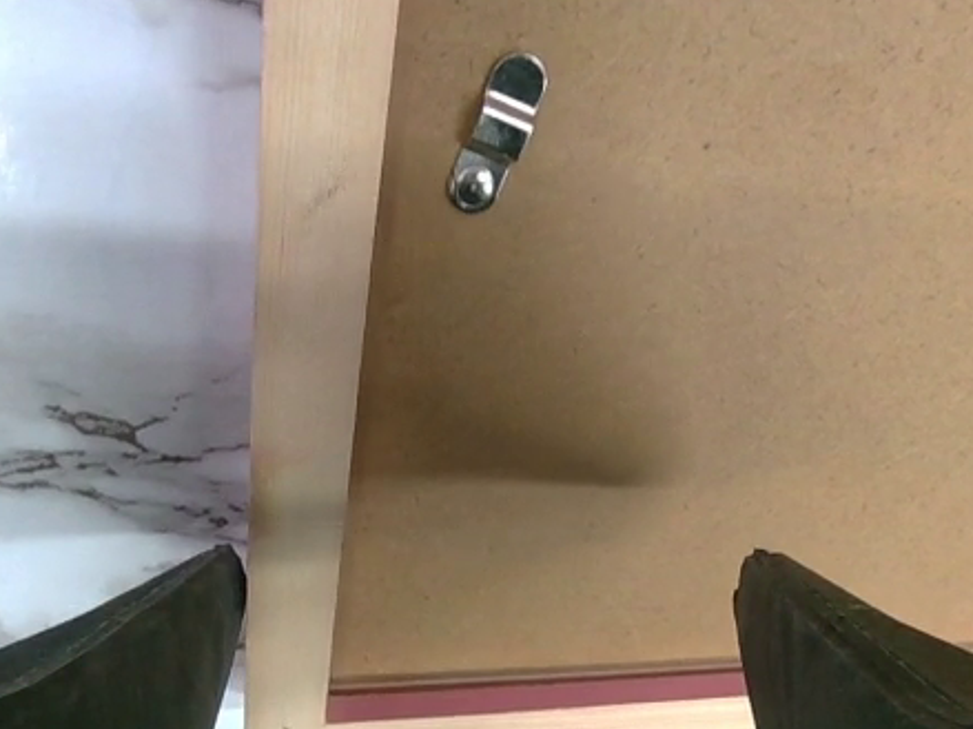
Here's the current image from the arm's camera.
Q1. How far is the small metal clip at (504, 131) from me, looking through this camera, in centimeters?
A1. Approximately 12.7cm.

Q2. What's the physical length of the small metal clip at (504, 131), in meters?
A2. I'd say 0.023m.

